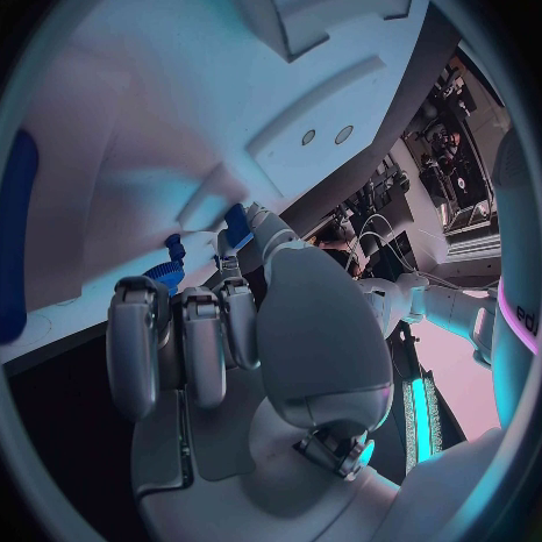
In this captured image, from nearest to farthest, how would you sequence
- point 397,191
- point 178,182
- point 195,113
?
point 195,113, point 178,182, point 397,191

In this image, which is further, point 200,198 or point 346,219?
point 346,219

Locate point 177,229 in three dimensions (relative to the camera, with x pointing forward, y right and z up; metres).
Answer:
(0.113, -0.076, 0.027)

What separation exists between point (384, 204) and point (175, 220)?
1.547m

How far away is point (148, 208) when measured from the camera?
73 mm

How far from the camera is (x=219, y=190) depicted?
0.317ft

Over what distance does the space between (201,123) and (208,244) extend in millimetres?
134

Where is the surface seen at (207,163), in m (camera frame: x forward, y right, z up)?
(0.079, -0.037, 0.051)

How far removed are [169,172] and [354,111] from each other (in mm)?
137

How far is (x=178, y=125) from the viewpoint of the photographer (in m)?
0.049

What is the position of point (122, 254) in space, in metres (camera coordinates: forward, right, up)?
(0.083, -0.107, 0.010)

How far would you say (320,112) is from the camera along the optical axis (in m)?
0.080

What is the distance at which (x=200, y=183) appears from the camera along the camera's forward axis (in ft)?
0.291

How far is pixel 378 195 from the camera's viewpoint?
3.761ft

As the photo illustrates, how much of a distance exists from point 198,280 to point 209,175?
0.761 ft

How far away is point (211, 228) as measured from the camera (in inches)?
5.25

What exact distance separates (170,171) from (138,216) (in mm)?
32

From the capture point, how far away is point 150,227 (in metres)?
0.087

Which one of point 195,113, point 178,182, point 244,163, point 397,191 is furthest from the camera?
point 397,191

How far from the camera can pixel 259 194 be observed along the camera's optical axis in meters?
0.149

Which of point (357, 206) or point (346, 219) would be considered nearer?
point (357, 206)

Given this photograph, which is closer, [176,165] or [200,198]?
[176,165]
